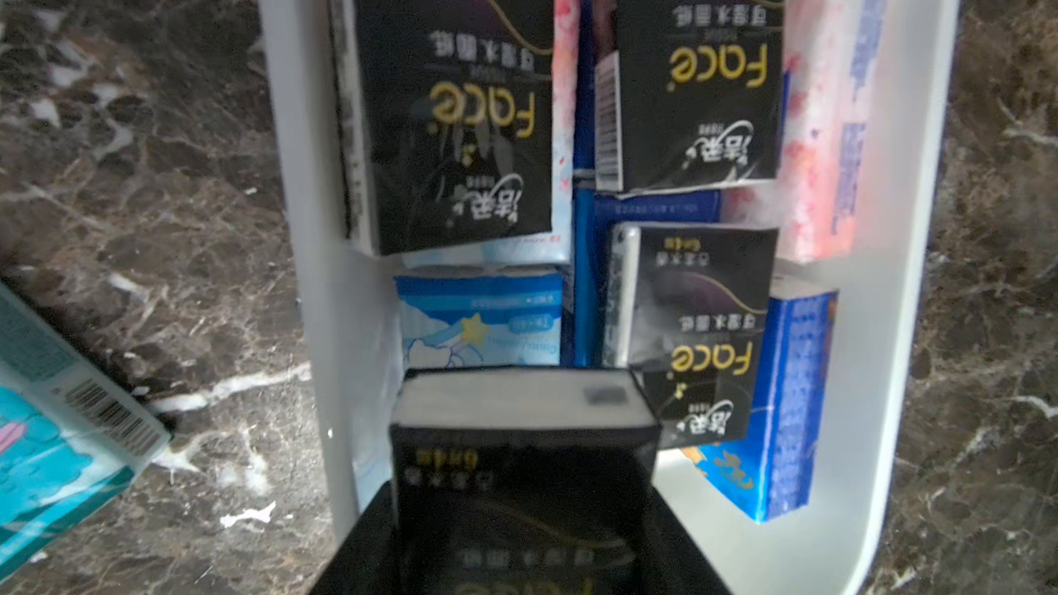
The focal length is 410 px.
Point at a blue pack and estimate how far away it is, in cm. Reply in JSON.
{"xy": [790, 406], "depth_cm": 13.2}
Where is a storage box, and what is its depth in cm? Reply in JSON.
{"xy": [904, 293], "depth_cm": 12.0}
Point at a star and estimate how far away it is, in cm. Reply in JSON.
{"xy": [474, 331], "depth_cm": 12.5}
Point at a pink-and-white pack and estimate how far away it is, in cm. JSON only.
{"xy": [833, 103], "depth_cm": 11.5}
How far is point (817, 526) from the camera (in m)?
0.147
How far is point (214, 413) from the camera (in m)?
0.141
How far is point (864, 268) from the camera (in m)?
0.127
